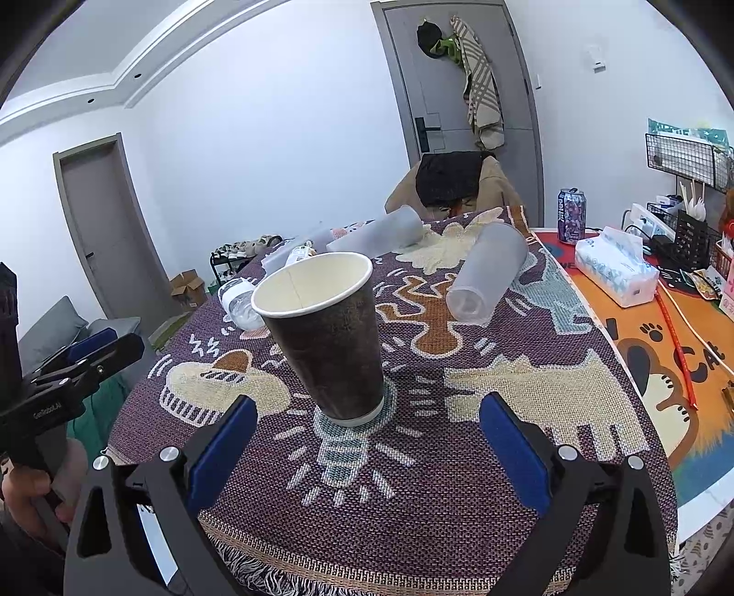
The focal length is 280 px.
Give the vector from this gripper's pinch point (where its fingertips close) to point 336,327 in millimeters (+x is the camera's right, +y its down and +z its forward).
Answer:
(-20, -29, 44)

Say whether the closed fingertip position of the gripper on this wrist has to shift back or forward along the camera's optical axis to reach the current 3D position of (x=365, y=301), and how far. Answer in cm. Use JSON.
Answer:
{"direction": "forward", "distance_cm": 5.4}

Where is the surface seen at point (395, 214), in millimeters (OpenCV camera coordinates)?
(58, -205, 553)

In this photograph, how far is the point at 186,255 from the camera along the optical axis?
2373 mm

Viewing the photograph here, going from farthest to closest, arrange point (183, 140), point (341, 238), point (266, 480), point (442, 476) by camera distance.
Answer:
point (183, 140) → point (341, 238) → point (266, 480) → point (442, 476)

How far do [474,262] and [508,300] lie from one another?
7.6cm

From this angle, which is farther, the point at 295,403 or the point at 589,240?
the point at 589,240

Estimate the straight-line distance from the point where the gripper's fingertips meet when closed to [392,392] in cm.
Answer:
14.7

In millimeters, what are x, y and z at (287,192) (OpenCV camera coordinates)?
(-585, -899, 1883)

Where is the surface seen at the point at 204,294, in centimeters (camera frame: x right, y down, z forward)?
(-164.8, -20.5, 252.8)

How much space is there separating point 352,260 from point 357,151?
1770 mm

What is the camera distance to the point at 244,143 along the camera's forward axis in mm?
1695

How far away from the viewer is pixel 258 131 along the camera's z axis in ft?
5.358

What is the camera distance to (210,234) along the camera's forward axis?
2.189m

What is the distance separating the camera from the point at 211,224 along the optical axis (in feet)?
6.992

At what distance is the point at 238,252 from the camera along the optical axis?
1988 millimetres

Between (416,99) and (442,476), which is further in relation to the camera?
(416,99)

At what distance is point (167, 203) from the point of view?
81.09 inches

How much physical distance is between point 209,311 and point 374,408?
413 millimetres

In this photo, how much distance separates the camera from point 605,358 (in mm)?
215

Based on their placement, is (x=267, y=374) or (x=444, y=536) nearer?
(x=444, y=536)

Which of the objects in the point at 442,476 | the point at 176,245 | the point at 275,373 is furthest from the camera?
the point at 176,245

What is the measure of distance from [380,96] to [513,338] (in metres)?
1.804

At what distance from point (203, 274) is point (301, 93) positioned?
1919mm

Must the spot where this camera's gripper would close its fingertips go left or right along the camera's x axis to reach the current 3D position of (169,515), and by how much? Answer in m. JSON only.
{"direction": "left", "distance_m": 0.048}

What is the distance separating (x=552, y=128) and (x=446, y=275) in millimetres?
1541

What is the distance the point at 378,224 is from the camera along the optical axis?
0.551 m
